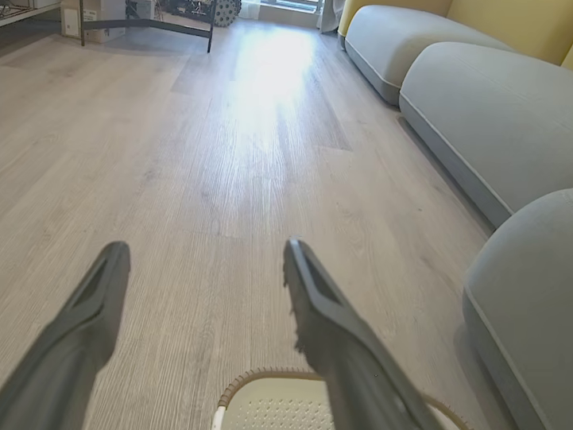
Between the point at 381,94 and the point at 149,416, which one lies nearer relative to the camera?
the point at 149,416

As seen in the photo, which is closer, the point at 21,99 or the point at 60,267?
the point at 60,267

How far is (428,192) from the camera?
1.312 meters

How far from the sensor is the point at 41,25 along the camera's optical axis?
6.947ft

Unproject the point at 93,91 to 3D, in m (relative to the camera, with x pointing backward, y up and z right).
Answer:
(-1.437, 0.497, -0.769)

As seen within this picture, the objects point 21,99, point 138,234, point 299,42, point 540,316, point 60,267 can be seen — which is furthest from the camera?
point 299,42

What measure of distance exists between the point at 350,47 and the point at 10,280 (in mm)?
2534

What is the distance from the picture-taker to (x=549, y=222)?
0.620 meters

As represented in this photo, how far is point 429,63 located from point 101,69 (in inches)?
55.51

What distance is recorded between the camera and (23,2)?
1631 millimetres

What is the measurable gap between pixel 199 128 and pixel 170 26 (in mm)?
1236

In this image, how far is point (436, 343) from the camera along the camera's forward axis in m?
0.784

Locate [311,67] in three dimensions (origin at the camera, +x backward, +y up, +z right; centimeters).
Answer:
(-238.0, 88.9, 14.6)

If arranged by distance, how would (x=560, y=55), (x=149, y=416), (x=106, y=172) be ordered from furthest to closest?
(x=560, y=55)
(x=106, y=172)
(x=149, y=416)

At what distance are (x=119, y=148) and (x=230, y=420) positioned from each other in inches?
36.49

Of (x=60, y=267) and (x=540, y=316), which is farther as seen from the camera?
(x=60, y=267)

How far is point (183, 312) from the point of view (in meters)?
0.689

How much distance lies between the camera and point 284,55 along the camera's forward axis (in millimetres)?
2551

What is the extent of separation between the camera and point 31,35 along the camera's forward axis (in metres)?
1.907

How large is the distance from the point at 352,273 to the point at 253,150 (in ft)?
1.943

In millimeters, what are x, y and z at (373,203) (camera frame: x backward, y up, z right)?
(-1172, 33, 241)

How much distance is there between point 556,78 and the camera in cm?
132.2

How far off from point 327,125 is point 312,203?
2.075 ft
